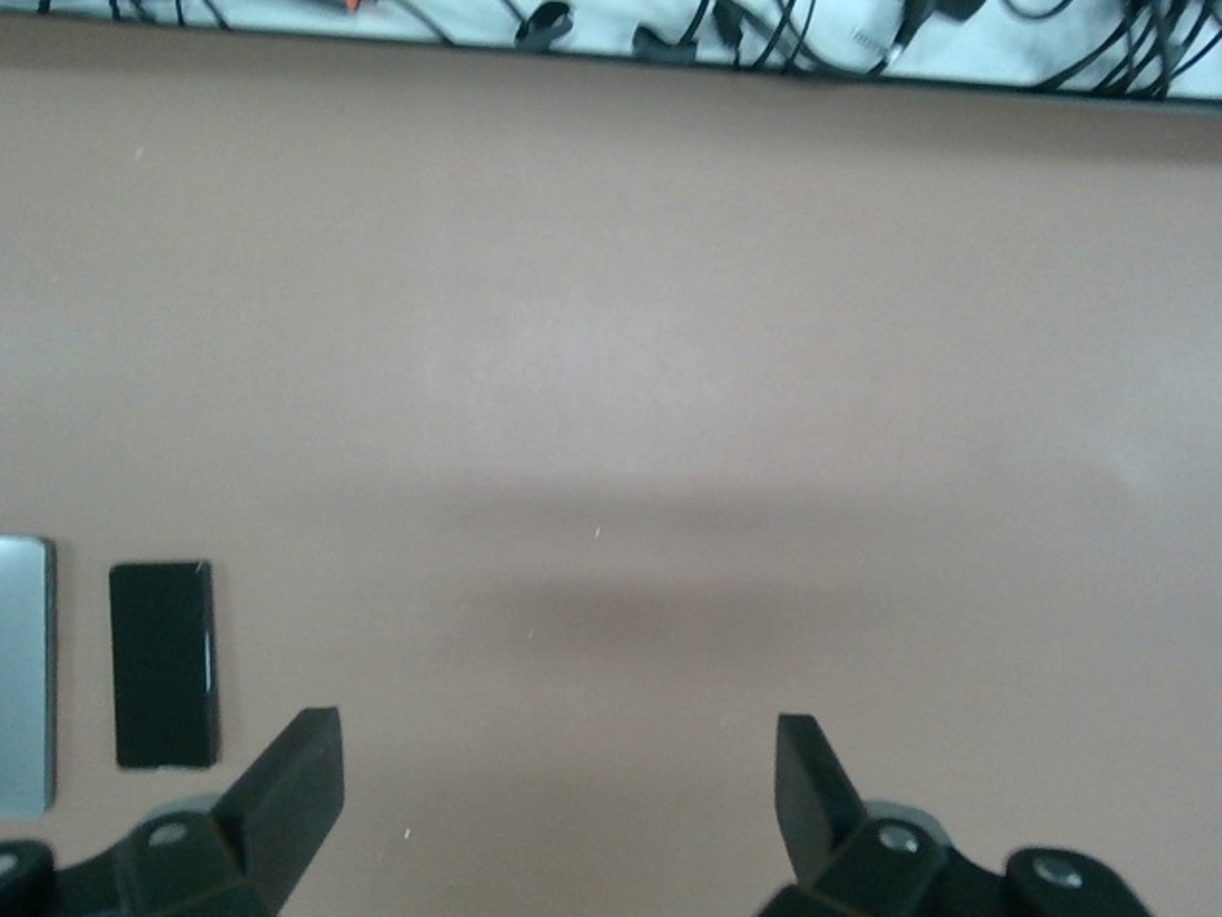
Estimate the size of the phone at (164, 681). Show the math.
True size ≈ 15.3 cm
Edges: (160, 564), (168, 765)
Apparent size = √((168 - 160)² + (765 - 564)²) = 201 px
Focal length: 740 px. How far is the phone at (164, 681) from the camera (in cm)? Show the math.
Depth = focal length · true size / apparent size = 740 · 15.3 / 201 = 56.3 cm
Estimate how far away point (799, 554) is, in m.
0.564
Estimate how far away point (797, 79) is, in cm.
54.4
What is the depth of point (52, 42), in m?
0.530
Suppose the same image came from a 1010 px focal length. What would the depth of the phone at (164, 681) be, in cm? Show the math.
Depth = focal length · true size / apparent size = 1010 · 15.3 / 201 = 76.9 cm
